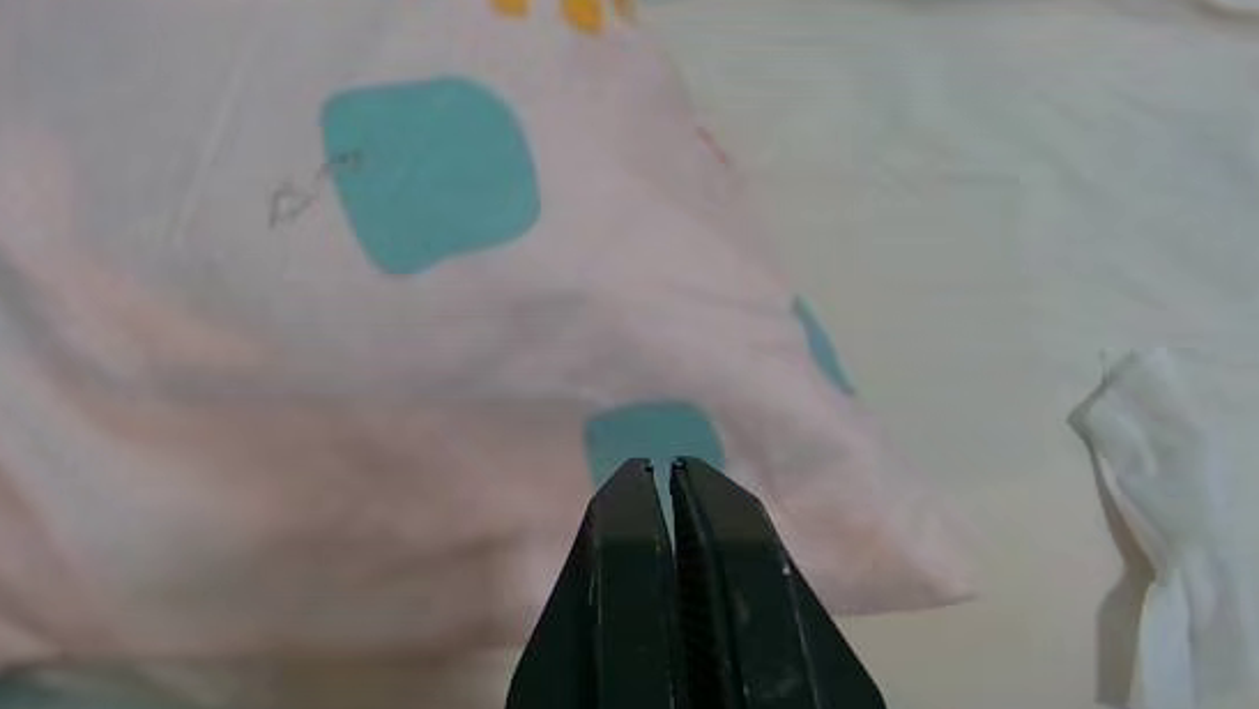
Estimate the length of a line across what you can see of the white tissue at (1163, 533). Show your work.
Actual size ≈ 11.6 cm
Endpoints: (1129, 355), (1197, 705)
Apparent size = √((1197 − 1129)² + (705 − 355)²) = 357 px
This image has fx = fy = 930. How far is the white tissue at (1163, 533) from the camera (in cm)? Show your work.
Distance = focal length × actual size ÷ apparent size = 930 × 11.6 ÷ 357 = 30.2 cm
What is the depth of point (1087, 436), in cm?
31.8
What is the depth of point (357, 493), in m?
0.212
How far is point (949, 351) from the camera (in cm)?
33.1
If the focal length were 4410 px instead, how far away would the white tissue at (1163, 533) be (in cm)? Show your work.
Distance = focal length × actual size ÷ apparent size = 4410 × 11.6 ÷ 357 = 143.3 cm
